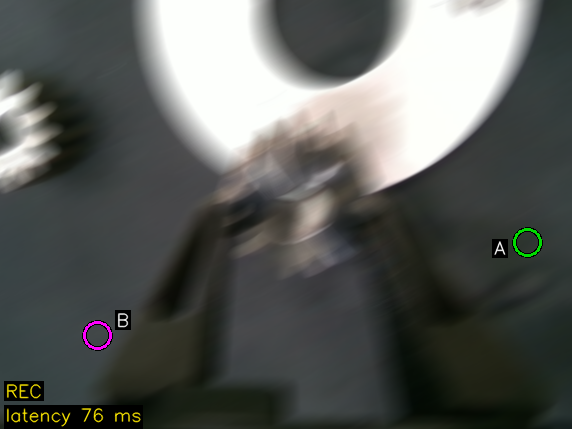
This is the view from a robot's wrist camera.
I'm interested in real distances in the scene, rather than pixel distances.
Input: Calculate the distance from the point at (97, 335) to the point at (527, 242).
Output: 20.5 cm
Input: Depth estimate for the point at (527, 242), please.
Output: 17.4 cm
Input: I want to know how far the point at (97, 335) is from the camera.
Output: 18.7 cm
